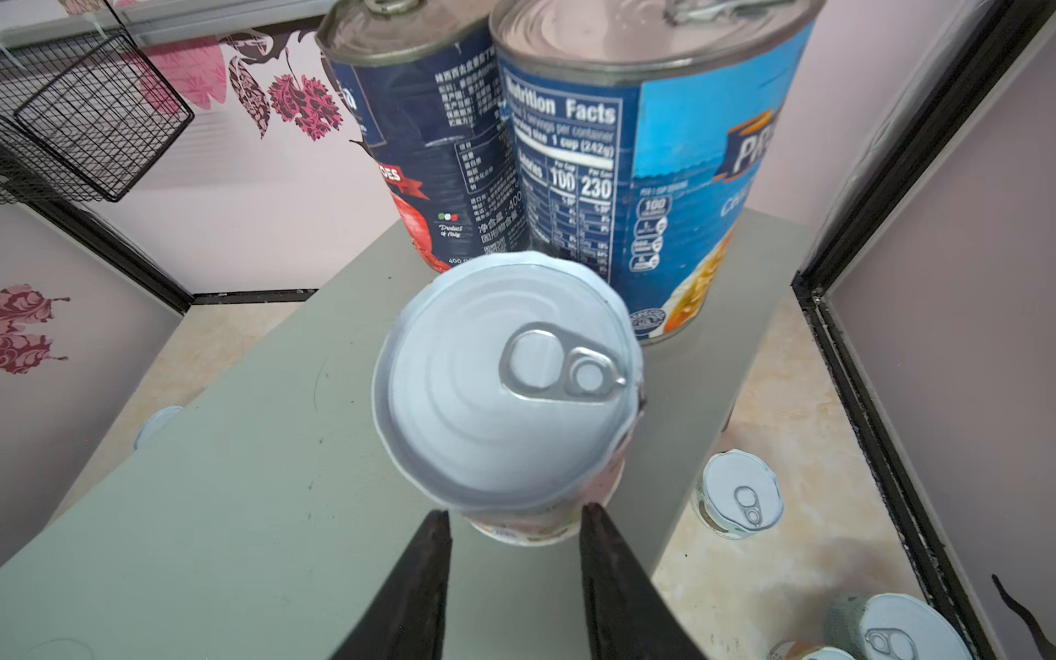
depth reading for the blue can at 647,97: 3.2in
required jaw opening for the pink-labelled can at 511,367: 2.8in
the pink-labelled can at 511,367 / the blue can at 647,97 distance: 2.7in
